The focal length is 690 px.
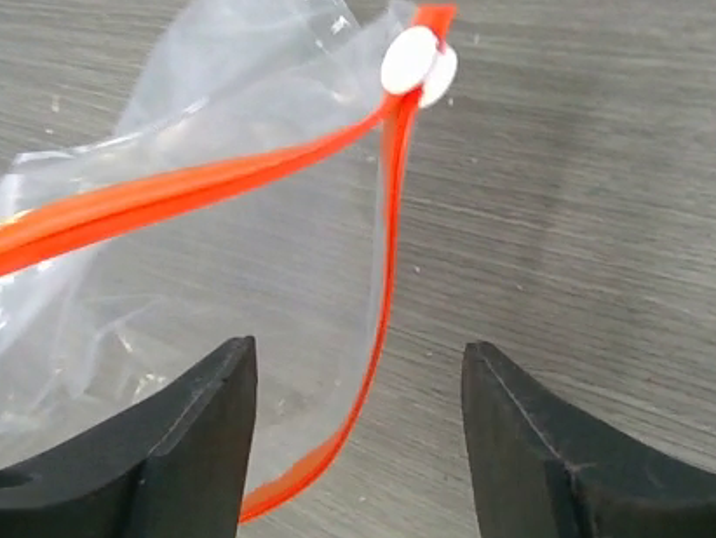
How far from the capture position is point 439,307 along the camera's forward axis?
27.6cm

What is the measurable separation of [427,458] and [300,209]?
12.5 centimetres

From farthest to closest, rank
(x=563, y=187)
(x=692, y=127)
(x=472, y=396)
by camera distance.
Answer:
(x=563, y=187)
(x=692, y=127)
(x=472, y=396)

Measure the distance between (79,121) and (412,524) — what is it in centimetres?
30.1

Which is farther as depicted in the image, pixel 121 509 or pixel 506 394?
pixel 506 394

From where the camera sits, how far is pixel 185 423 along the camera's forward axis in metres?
0.10

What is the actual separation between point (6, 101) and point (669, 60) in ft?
1.33

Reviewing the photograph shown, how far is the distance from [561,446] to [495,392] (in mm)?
24

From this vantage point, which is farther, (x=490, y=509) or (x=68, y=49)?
(x=68, y=49)

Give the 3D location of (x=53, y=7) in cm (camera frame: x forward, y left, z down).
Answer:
(43.5, 19.4, -16.6)

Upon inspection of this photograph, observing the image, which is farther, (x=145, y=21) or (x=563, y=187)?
(x=145, y=21)

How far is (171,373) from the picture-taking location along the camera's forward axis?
34.6 cm

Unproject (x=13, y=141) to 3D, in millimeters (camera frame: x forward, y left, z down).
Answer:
(444, 223, -82)

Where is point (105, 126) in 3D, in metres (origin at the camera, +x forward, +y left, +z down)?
(0.396, 0.146, -0.082)

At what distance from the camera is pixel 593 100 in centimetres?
25.2

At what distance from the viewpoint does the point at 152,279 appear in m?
0.36

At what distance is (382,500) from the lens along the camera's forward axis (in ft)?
0.92

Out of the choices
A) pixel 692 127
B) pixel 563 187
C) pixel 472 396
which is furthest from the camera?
pixel 563 187

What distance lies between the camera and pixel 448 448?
0.880 ft

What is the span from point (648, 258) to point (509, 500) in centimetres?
16.3

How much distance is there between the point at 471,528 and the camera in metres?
0.26

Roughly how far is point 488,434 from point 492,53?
19.9 centimetres

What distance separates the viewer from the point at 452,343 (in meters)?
0.27
